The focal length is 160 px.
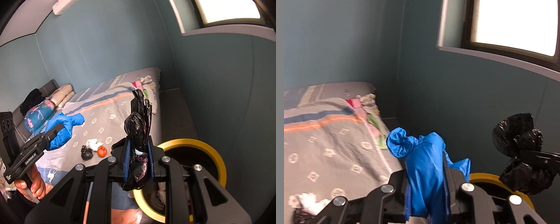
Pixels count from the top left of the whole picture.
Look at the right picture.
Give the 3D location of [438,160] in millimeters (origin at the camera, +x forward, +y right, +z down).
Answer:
(100, 11, 32)

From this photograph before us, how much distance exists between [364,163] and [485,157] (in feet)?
1.577

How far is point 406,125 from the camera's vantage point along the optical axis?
5.081 feet

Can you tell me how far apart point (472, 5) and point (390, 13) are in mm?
946

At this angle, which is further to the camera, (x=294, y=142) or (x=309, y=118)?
(x=309, y=118)

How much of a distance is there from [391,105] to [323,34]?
44.47 inches

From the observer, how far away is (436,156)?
0.331ft

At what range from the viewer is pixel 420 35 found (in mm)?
1104

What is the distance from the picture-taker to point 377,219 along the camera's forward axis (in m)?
0.055

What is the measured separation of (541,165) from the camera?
142 mm

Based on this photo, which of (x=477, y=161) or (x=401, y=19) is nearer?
(x=477, y=161)

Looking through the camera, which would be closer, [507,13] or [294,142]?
[294,142]

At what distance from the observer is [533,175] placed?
0.140 metres

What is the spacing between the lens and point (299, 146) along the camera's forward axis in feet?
1.577

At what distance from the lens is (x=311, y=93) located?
1.123 m

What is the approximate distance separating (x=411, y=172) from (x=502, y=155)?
54.3cm

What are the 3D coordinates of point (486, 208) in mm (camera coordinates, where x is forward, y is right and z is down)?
(60, 31, 46)

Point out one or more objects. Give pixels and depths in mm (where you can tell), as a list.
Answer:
- crumpled blue glove (423,163): 94 mm
- grey patterned blanket (285,150)
